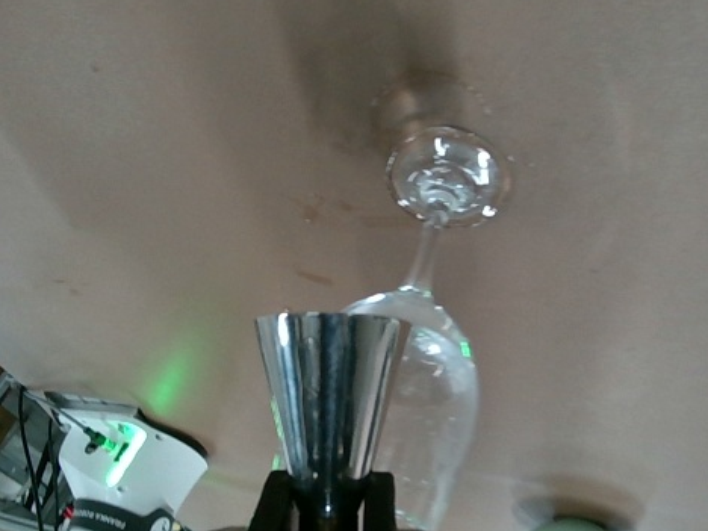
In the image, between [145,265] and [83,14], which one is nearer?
[83,14]

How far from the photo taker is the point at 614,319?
0.377 m

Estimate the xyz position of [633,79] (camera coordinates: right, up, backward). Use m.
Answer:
(0.123, 0.082, -0.260)

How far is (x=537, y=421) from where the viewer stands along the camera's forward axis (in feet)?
1.630

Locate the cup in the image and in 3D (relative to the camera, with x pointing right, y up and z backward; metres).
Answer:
(330, 383), at (-0.005, -0.028, -0.137)

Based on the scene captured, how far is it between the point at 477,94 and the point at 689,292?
7.02 inches

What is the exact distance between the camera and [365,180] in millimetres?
349

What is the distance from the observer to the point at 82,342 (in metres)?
0.637

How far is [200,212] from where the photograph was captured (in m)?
0.414

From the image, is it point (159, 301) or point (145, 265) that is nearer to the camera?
point (145, 265)

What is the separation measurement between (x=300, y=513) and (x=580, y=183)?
0.237m

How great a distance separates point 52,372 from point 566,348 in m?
0.625

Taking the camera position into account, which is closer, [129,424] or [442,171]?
[442,171]

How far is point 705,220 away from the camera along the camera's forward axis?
30.1cm

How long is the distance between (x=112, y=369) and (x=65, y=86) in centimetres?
39.8

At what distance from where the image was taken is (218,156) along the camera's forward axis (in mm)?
369

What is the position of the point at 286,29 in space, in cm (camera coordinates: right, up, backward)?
(-3.2, 11.3, -29.1)

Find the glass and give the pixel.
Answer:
(433,394)

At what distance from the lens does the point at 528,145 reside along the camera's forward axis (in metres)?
0.299
